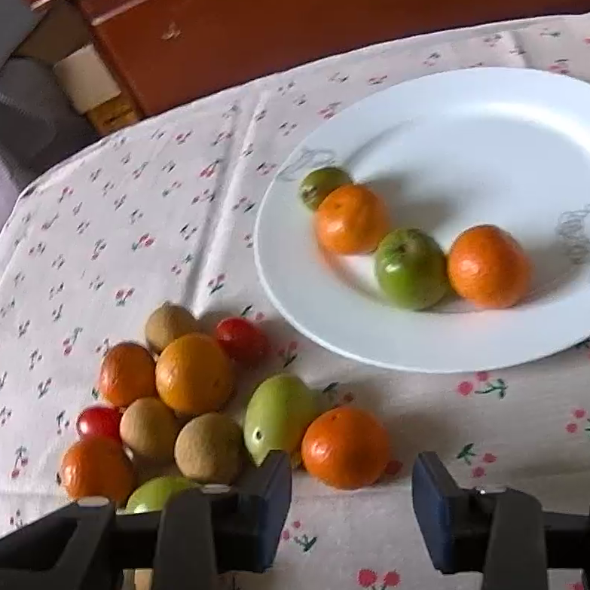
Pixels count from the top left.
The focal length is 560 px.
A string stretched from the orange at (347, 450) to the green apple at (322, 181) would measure 13.5cm.
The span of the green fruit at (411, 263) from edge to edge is 2.7cm.
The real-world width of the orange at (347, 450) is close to 2.9cm.
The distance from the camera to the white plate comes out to 25.7cm.
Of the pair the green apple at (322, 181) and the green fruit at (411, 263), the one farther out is the green apple.
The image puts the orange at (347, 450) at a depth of 18.1cm.
